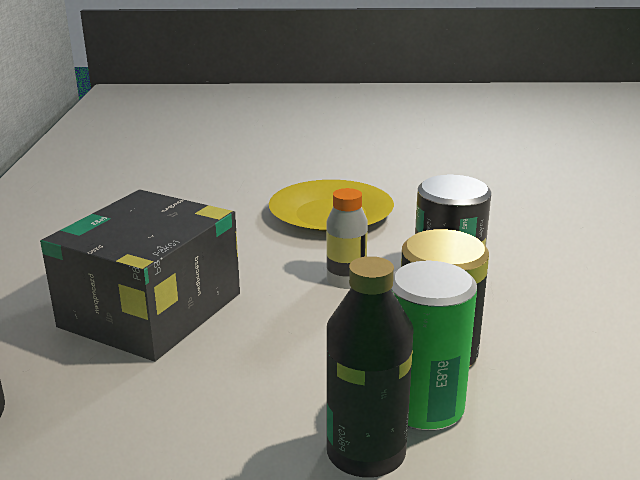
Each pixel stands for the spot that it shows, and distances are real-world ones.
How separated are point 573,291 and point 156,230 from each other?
1.419ft

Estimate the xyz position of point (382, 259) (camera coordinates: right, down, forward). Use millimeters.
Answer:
(43, 13, 522)

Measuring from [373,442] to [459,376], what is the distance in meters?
0.090

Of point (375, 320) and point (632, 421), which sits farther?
point (632, 421)

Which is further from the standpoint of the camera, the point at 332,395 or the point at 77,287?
the point at 77,287

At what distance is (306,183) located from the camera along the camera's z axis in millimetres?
1023

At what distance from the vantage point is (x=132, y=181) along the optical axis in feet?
3.538

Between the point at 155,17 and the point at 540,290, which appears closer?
the point at 540,290

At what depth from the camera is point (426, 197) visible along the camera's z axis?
0.752 metres

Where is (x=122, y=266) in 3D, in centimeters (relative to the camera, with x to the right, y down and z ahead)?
(-17.0, 2.3, 65.5)

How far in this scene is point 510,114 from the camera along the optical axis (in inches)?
53.42

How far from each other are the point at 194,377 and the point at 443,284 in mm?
242

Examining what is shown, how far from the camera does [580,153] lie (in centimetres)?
117.4

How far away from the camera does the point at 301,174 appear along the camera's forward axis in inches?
43.29

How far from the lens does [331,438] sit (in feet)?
1.840

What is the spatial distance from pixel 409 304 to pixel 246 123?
0.825 metres

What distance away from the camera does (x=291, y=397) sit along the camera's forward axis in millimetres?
641

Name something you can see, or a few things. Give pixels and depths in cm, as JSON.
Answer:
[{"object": "plate", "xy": [318, 202], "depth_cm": 99.8}, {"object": "bottle", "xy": [368, 373], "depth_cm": 51.5}]
